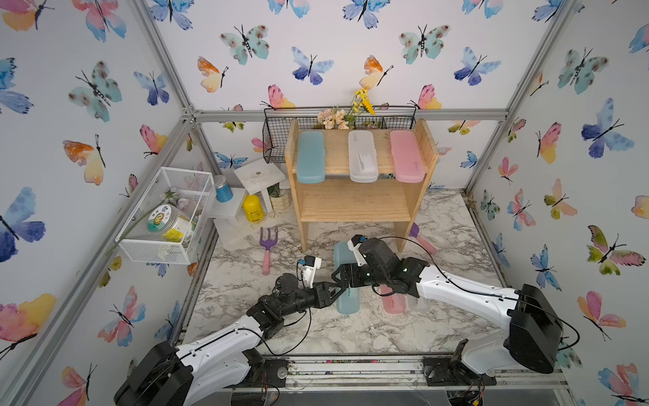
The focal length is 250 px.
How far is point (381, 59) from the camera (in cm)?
83.8
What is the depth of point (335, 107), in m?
0.905
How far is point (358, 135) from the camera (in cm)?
76.7
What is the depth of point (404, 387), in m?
0.736
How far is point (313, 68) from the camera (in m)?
0.860
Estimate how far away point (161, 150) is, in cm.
81.1
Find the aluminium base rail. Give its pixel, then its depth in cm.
(395, 372), 76.3 cm
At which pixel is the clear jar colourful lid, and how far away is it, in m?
(164, 218), 0.642 m
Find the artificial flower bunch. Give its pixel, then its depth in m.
(335, 118), 0.825 m
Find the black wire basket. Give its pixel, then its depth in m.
(275, 129), 0.978 m
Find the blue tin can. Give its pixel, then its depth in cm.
(224, 192), 95.6 cm
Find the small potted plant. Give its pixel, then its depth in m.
(280, 198), 1.088 m
